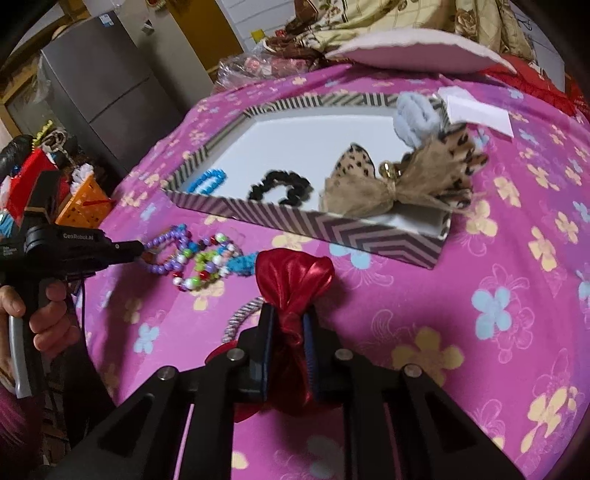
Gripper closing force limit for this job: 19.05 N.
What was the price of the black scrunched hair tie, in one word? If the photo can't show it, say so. Unknown
Find the real distance, not the image one, between the spot at pixel <448, 364> and the red satin bow at <292, 275>. No need to be exact. Answer in a sentence. It's about 11 centimetres.
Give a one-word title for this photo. Accessories
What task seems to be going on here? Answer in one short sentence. Someone is using a hand-held gripper to sort hair accessories and bracelets on a bed, apparently with a tray.
Check if the red satin bow at <292, 275> is closer to camera than the spot at pixel <158, 101>. Write 1 for yes and 0 for no. 1
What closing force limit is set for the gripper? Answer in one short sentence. The gripper's closing force limit is 19.05 N.
Report the depth value at the spot at pixel <346, 235>. No need to be exact. Tell me briefly. Looks like 15 centimetres.
